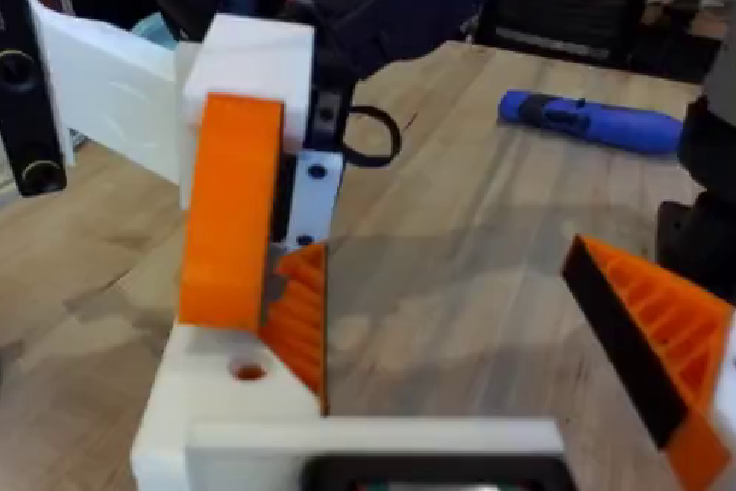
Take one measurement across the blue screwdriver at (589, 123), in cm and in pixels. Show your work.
Real size ≈ 4.3 cm
Edges: (586, 140), (593, 102)
Size in the image = √((593 - 586)² + (140 - 102)²) = 39 px
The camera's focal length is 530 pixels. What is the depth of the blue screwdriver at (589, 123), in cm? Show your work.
Distance = focal length · real size / size in the image = 530 · 4.3 / 39 = 58.4 cm
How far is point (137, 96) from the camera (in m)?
0.233
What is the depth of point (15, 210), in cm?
49.1
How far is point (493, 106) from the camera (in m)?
0.706
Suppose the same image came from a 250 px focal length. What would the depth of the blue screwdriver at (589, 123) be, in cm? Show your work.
Distance = focal length · real size / size in the image = 250 · 4.3 / 39 = 27.6 cm
